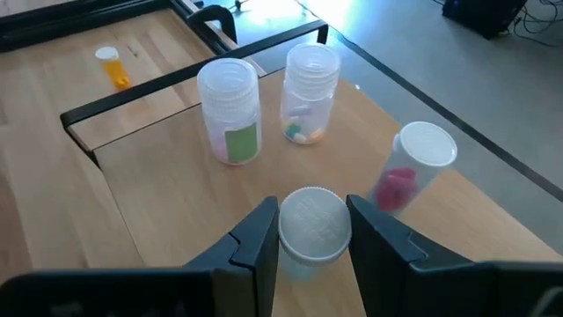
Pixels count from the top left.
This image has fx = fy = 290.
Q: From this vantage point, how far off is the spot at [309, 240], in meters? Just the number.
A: 0.09
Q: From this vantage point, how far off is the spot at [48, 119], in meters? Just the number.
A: 0.39
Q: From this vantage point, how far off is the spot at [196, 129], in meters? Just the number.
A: 0.21
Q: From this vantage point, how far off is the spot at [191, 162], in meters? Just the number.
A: 0.19
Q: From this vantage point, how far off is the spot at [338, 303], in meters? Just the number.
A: 0.15
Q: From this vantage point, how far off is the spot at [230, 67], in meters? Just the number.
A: 0.15
